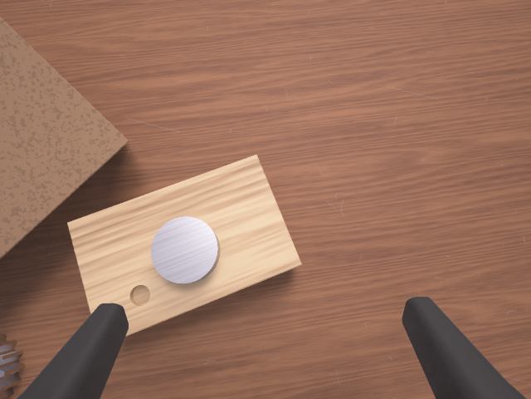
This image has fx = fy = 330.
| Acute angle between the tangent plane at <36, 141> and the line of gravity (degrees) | 59 |
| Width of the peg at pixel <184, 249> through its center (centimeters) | 3 |
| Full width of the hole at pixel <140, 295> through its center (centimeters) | 1 |
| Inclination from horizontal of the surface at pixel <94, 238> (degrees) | 0 |
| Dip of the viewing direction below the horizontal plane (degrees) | 76 |
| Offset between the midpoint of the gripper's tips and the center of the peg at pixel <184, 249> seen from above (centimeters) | 4 |
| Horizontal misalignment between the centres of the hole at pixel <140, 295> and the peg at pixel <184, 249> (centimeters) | 3 |
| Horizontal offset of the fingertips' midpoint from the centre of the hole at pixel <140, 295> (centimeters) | 5 |
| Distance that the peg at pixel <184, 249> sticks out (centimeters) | 1 |
